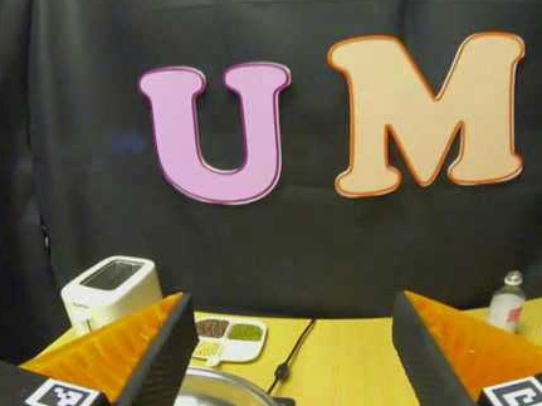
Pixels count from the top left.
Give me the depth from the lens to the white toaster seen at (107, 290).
About 685 mm
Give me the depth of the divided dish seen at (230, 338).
About 754 mm
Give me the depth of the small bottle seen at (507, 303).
About 545 mm
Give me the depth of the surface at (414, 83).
About 588 mm
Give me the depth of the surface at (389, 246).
About 720 mm
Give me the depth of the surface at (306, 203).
About 724 mm
